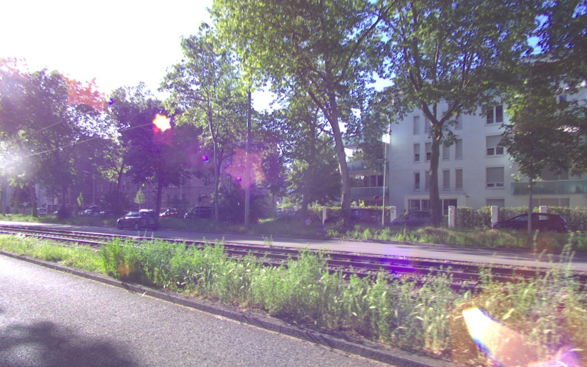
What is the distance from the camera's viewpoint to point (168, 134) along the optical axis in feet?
154

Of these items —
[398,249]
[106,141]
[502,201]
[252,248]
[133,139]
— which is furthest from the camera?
[106,141]

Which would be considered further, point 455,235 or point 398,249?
point 455,235

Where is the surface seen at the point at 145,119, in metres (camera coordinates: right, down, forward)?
(-16.30, -6.84, 41.22)

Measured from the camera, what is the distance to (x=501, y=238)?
58.2ft

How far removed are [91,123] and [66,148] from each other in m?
5.47

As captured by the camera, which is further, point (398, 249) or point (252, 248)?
point (398, 249)

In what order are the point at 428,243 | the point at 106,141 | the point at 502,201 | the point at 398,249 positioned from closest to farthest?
the point at 398,249
the point at 428,243
the point at 502,201
the point at 106,141

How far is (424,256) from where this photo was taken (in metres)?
12.2

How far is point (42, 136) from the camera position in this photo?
48.7 m

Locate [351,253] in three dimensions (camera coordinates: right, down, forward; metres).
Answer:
(1.95, 2.28, 12.79)

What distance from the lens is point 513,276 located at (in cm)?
907

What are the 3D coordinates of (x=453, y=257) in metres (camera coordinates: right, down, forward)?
(5.03, 2.28, 12.17)

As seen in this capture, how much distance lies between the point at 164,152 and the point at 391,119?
77.6ft

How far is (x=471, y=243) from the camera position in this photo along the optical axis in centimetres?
1716

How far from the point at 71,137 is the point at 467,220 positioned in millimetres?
40984

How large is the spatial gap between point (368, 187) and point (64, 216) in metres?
37.4

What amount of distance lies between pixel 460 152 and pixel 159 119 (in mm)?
30636

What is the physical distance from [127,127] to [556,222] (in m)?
39.0

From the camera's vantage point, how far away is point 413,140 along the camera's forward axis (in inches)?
1609

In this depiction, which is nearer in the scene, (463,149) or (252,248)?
(252,248)

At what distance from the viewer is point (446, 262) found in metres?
10.9

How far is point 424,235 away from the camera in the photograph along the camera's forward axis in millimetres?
20140
